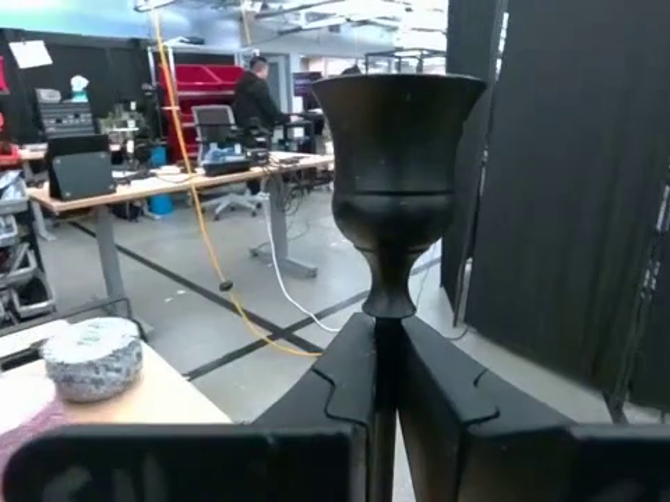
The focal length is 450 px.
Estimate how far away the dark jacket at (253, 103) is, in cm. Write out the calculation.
Physical size: about 41.9 cm
Edge pixels: (234, 114), (269, 94)
Apparent size = sqrt((269 - 234)^2 + (114 - 94)^2) = 40 px
Depth = focal length * physical size / apparent size = 450 * 41.9 / 40 = 471.4 cm
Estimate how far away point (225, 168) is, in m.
2.715
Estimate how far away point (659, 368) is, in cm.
169.3
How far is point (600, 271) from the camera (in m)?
1.769
